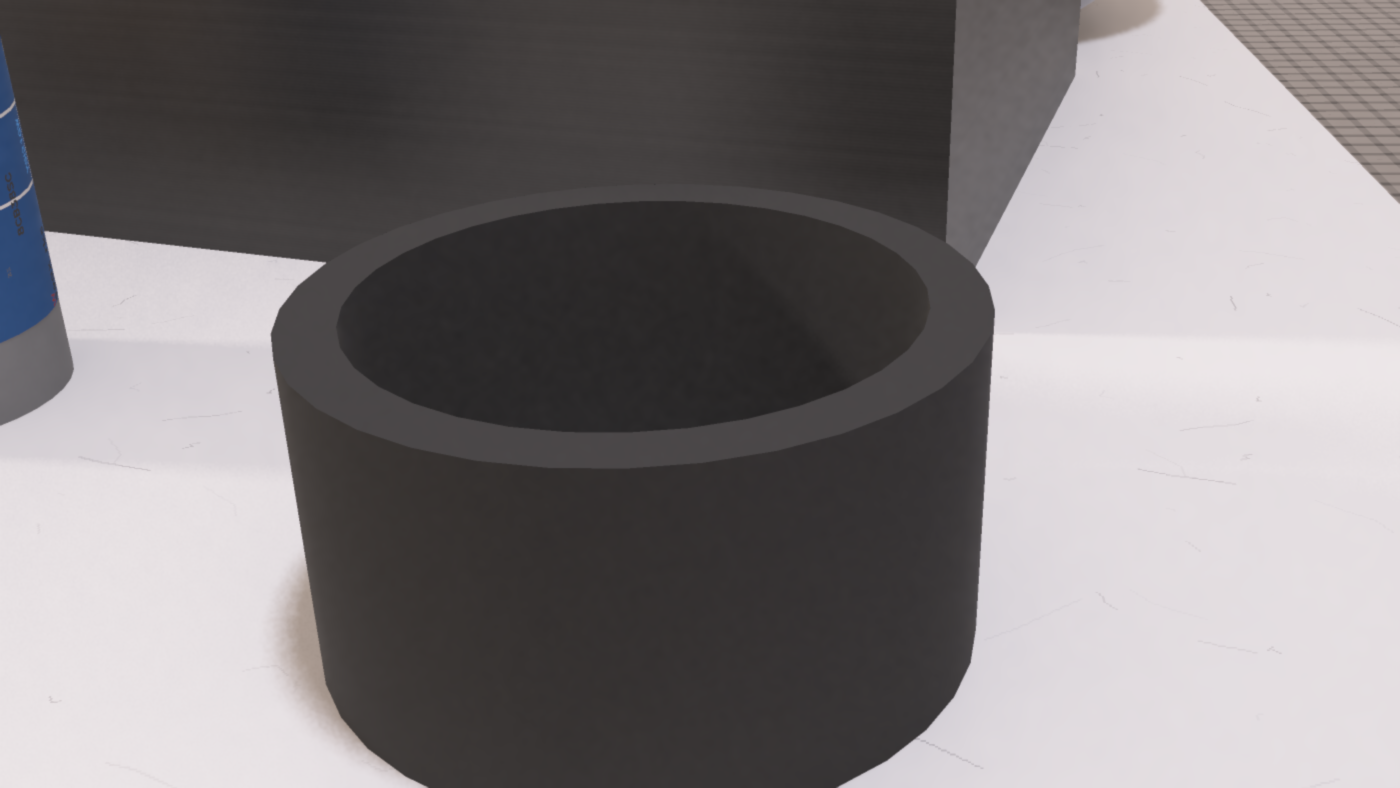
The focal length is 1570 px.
Seen from the camera, the spot at [1334, 76] lies at a depth of 274.3 centimetres.
Between the spot at [1289, 622] and the spot at [381, 719], the distance is 12.3 centimetres.
Measured from the camera, the spot at [521, 464] is 16.3 centimetres away.
Of the spot at [1289, 622] and the spot at [171, 192], the shallower in depth is the spot at [1289, 622].
The spot at [486, 424] lies at roughly 17.2 centimetres from the camera.
The range from the camera to the spot at [381, 719] is 19.2 centimetres.
A straight line from the spot at [1334, 76] to the spot at [486, 424] would be 286.6 centimetres long.
